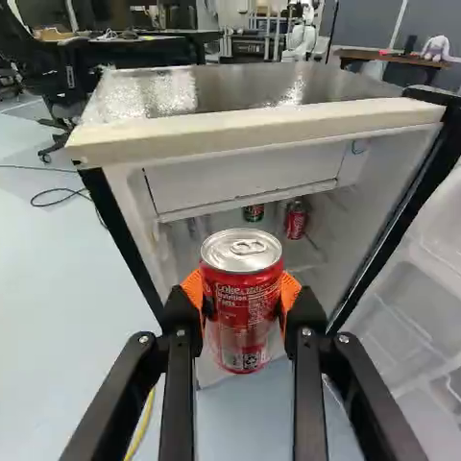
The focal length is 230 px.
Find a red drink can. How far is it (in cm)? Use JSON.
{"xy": [241, 299], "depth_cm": 15.1}
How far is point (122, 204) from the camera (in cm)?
23.4
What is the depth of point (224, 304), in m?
0.156
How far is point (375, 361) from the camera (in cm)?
48.1
